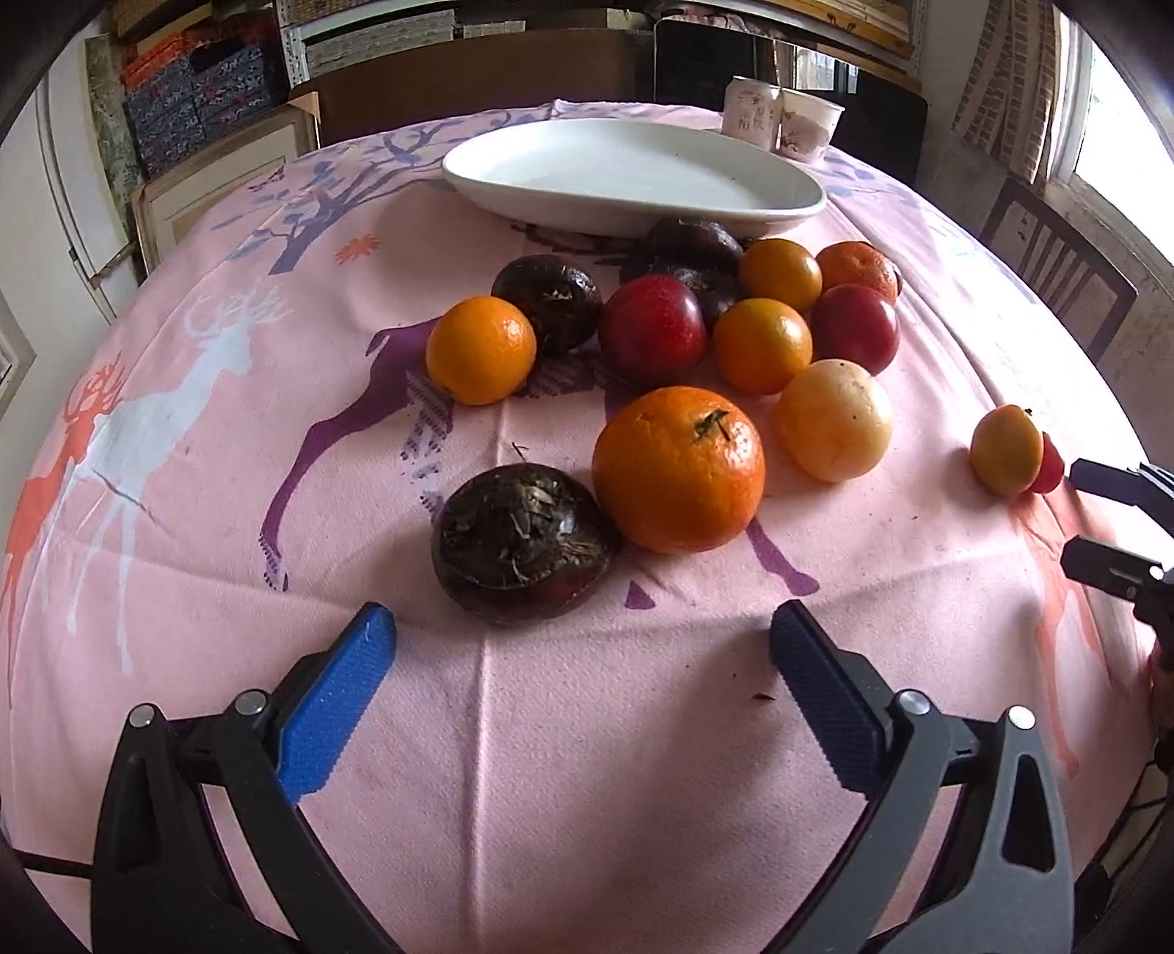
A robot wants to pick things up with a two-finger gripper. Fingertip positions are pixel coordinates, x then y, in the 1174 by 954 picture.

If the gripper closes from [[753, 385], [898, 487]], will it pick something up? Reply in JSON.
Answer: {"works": false, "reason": "blocked"}

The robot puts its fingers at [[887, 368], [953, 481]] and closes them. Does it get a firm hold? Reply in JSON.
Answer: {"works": false, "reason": "misses"}

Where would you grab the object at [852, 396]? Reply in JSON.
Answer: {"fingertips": [[710, 393], [925, 466]]}

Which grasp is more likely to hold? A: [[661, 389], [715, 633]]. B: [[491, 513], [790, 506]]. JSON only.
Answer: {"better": "A", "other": "finger_hits_object"}

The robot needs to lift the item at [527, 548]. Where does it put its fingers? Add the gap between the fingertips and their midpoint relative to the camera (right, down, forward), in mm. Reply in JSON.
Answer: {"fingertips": [[575, 432], [691, 611]], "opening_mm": 63, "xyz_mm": [13, 8, 120]}

